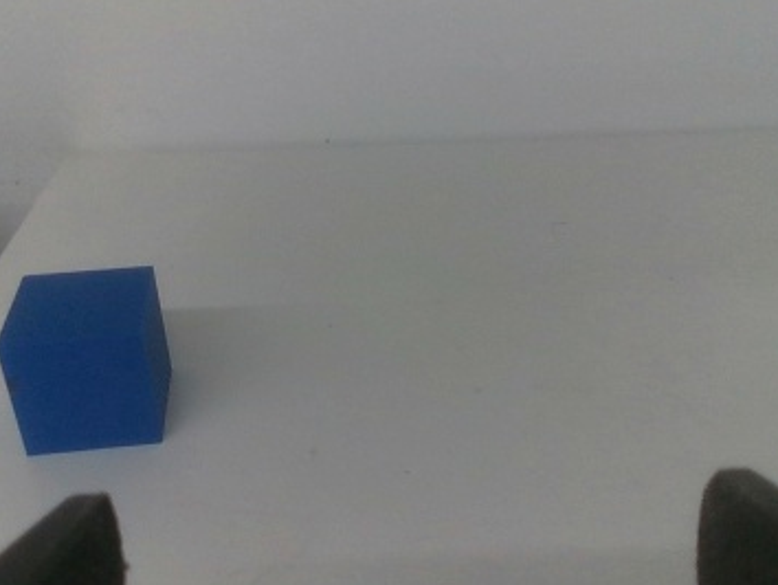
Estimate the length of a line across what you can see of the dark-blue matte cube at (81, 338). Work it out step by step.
Physical size ~ 6.9 cm
Edges: (75, 273), (92, 446)
Size in pixels = sqrt((92 - 75)**2 + (446 - 273)**2) = 174 px
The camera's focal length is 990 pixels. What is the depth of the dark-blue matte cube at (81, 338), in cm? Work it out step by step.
Depth = focal length * physical size / size in pixels = 990 * 6.9 / 174 = 39.3 cm
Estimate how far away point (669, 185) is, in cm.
56.5
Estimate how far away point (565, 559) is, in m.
0.326
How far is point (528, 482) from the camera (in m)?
0.358
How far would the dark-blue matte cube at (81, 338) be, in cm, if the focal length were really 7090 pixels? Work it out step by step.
Depth = focal length * physical size / size in pixels = 7090 * 6.9 / 174 = 281.2 cm
